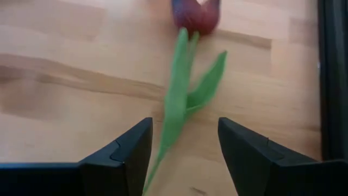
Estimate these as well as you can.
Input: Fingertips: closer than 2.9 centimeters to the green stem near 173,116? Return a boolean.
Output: False
